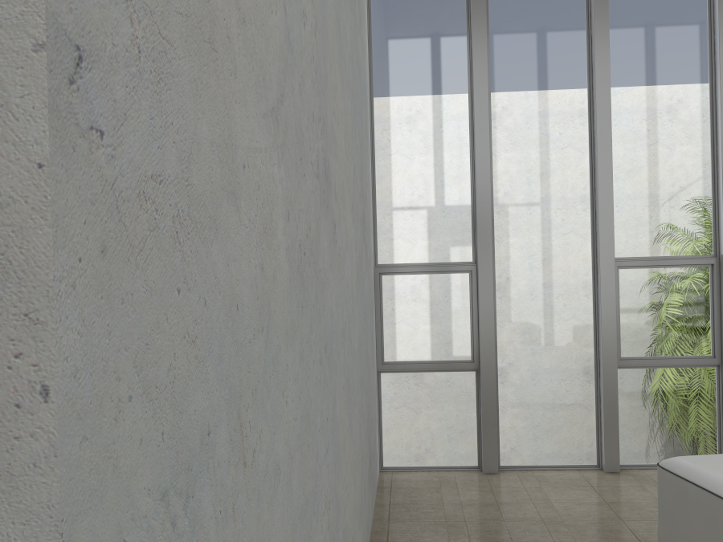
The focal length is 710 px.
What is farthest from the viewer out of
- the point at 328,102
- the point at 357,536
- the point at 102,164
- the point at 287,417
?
the point at 357,536

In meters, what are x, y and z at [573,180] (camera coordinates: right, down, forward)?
(1.64, -0.70, 5.52)

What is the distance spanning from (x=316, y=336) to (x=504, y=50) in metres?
4.22

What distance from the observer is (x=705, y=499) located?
2.73 m

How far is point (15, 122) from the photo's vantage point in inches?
20.8

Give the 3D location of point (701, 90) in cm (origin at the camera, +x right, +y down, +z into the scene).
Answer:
(260, -138, 546)

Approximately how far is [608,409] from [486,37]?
9.77ft

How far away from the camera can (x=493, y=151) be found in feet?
18.2

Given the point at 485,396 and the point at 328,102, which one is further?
the point at 485,396

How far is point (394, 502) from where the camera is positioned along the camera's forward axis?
4808mm

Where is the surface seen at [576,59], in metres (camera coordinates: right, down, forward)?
(1.66, -1.63, 5.52)

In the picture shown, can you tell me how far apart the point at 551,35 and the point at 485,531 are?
3695 millimetres

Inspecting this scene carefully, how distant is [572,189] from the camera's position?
5.52 m

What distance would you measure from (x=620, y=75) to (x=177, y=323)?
5.42 m

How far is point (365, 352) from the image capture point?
4180mm

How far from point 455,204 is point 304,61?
12.4ft

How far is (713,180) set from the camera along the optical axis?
544 cm

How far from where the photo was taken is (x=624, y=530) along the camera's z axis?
13.7 ft

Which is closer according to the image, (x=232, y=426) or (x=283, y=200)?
(x=232, y=426)

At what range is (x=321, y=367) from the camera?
2.11 metres

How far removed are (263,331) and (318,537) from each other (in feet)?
2.96

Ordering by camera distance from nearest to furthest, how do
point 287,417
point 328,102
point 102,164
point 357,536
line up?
point 102,164, point 287,417, point 328,102, point 357,536

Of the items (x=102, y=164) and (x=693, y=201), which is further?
(x=693, y=201)
